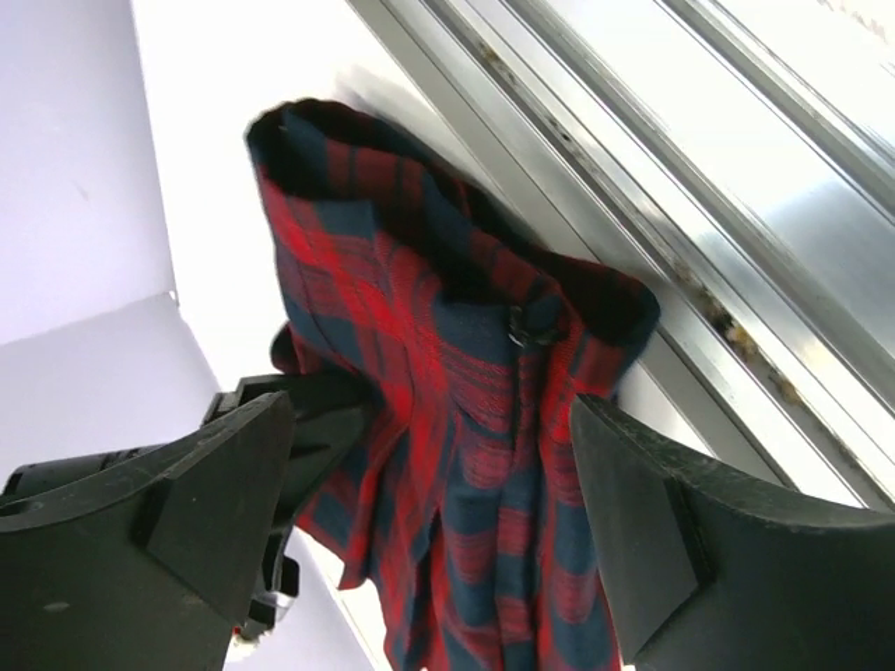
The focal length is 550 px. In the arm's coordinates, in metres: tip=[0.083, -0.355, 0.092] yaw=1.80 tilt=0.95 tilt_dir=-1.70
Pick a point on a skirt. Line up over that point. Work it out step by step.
Skirt: at (421, 322)
Spot straight below the gripper: (525, 355)
Offset right in the picture ≈ -0.039 m
Offset up in the picture ≈ -0.002 m
Picture right, in the arm's axes = (cos(yaw), sin(yaw)) = (cos(1.80), sin(1.80)) = (-0.227, 0.974)
Picture up, in the arm's axes = (-sin(yaw), cos(yaw)) = (-0.974, -0.227)
Move = offset right × picture right + offset up × picture up = -0.039 × (-0.227, 0.974) + (-0.002) × (-0.974, -0.227) = (0.011, -0.038) m
Target = tip + move = (0.083, -0.355) + (0.011, -0.038) = (0.094, -0.393) m
Length of the move = √(0.011² + (-0.038)²) = 0.040 m
Lined up to begin with (within 0.02 m)? 0.040 ≥ 0.02, so no
